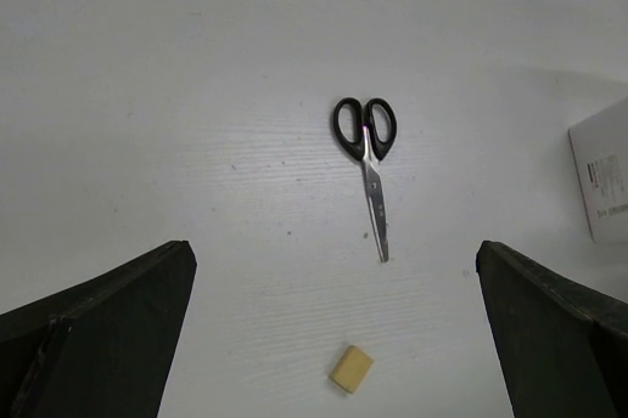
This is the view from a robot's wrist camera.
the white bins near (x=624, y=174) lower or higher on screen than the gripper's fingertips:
Higher.
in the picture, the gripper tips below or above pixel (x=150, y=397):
Above.
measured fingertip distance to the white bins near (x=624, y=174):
45 cm.
